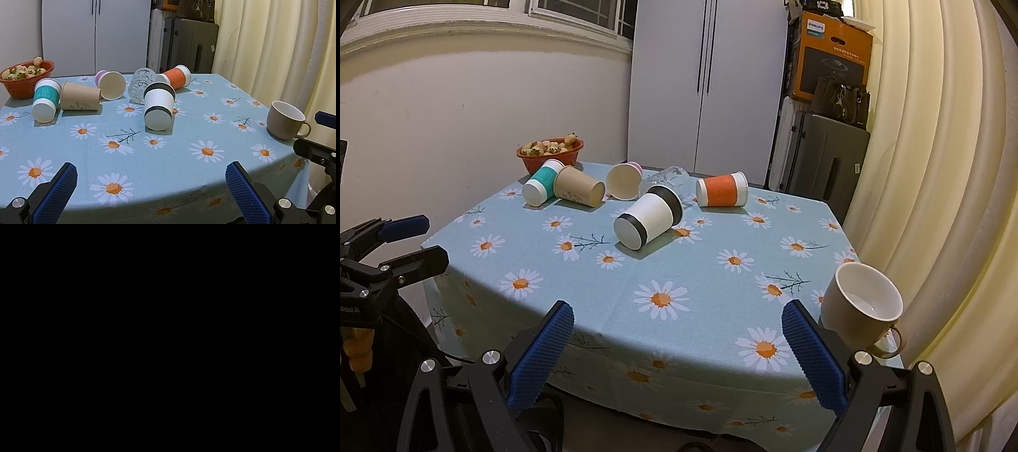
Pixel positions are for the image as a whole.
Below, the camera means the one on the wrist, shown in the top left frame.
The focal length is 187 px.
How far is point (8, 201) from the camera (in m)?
0.184
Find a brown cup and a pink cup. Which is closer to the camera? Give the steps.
Brown cup: pixel (80, 99), depth ≈ 38.9 cm
Pink cup: pixel (111, 84), depth ≈ 46.3 cm
Depths: 38.9 < 46.3
Closer: brown cup
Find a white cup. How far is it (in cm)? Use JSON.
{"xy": [158, 106], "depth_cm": 35.8}
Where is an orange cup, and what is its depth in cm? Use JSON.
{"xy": [175, 77], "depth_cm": 53.3}
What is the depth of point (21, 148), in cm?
28.4
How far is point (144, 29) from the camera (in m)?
1.624
